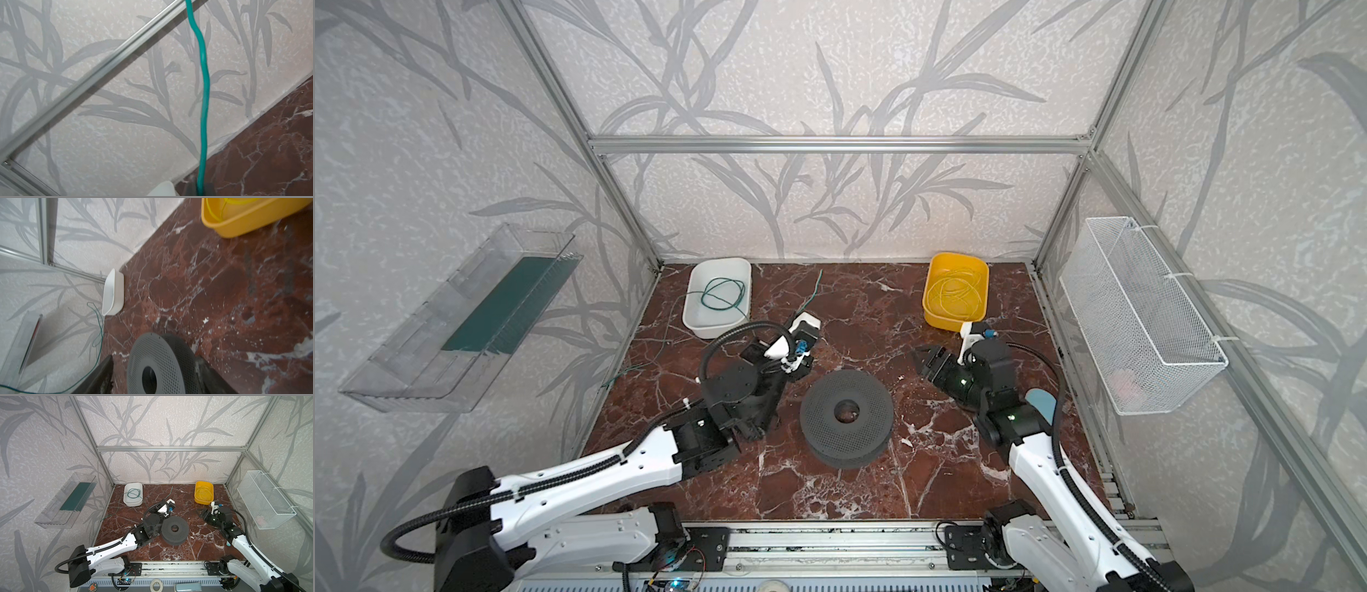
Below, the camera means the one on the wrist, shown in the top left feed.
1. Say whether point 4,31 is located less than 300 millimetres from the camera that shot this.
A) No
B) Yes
A
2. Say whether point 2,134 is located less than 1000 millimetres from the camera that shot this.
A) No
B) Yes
B
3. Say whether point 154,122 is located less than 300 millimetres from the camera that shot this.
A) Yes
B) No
B
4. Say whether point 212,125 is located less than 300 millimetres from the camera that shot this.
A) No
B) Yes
A
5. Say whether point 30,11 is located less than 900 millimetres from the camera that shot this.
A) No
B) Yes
B
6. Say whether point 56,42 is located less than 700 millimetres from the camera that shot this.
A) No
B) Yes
B
